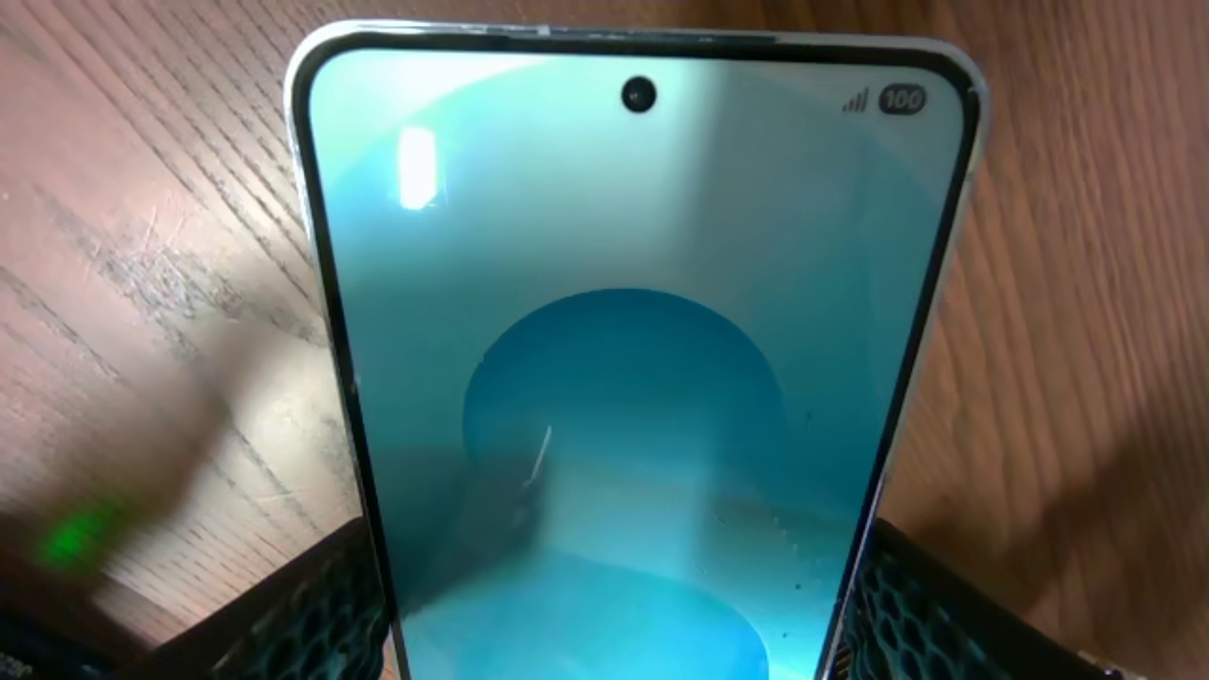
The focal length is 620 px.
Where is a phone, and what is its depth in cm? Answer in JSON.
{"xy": [631, 216], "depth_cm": 6.7}
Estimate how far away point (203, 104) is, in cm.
19.5
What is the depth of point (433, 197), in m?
0.066
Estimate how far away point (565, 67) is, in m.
0.061
